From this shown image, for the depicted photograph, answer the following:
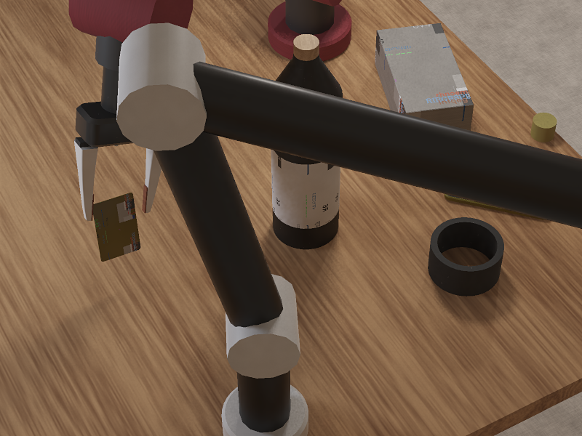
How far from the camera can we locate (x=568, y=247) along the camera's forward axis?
1.702 metres

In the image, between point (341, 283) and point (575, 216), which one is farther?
point (341, 283)

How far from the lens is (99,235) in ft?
5.268

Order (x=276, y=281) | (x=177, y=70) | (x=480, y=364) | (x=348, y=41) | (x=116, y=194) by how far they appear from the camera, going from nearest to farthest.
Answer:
1. (x=177, y=70)
2. (x=276, y=281)
3. (x=480, y=364)
4. (x=116, y=194)
5. (x=348, y=41)

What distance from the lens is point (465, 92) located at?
181.7 centimetres

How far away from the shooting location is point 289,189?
1.628 metres

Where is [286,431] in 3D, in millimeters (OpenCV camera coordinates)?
(-5, 241, 1464)

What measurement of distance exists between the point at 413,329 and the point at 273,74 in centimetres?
52.2

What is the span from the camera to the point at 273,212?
1702 mm

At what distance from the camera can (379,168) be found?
3.636ft

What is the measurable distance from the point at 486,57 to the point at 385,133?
2.228 m

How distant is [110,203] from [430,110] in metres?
0.479

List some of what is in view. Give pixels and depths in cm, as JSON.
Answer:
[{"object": "card", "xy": [116, 227], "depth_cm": 161.3}]

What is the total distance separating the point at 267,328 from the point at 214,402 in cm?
24.9

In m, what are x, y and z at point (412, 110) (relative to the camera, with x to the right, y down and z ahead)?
(0.169, -0.149, 1.793)

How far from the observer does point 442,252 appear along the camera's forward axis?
1697mm

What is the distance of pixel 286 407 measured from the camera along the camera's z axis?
4.771 feet

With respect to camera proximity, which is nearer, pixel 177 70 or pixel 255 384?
pixel 177 70
